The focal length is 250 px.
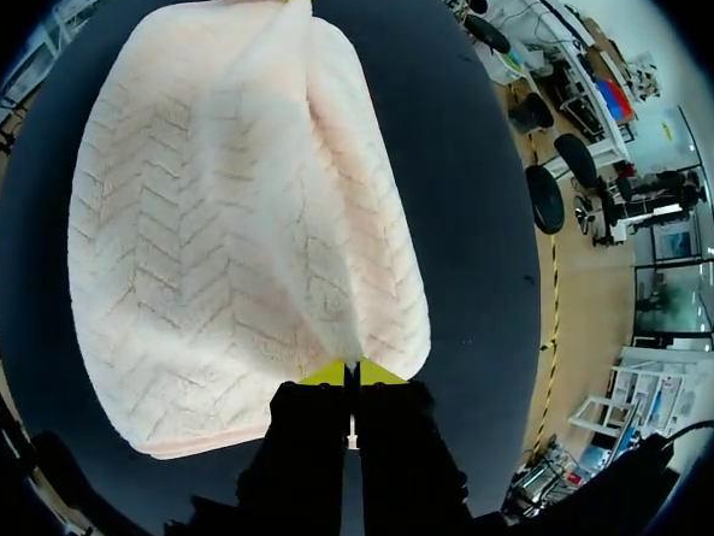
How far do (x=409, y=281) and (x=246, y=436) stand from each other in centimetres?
13.6

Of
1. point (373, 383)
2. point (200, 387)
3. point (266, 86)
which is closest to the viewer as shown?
point (373, 383)

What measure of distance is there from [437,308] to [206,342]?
15.4cm

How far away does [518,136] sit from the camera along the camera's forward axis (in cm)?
128.7

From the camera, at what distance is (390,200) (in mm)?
146

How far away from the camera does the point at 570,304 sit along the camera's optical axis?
1.367 metres

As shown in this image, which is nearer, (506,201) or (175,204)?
(175,204)

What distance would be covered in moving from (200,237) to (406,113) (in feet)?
0.599

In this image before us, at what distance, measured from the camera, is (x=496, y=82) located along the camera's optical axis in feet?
4.202

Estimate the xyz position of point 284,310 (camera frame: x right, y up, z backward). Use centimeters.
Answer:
(-3.8, -2.2, -12.9)

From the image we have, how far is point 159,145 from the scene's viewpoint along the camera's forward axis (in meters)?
0.108

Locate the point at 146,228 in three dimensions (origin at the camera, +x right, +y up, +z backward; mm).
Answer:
(-118, 23, -104)

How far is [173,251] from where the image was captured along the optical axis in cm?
11.2

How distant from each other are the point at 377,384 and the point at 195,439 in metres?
0.118

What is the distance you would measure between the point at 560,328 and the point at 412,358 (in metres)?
1.854

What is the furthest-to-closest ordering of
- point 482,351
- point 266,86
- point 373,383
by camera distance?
1. point 482,351
2. point 266,86
3. point 373,383

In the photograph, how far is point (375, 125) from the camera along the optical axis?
0.152m

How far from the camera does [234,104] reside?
123mm

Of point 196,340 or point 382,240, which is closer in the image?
point 196,340

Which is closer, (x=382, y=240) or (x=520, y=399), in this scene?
(x=382, y=240)

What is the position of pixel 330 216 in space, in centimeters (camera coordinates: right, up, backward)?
(-1.5, 2.9, -13.9)

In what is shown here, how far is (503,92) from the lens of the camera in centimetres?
129.5

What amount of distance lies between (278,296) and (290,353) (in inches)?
1.22
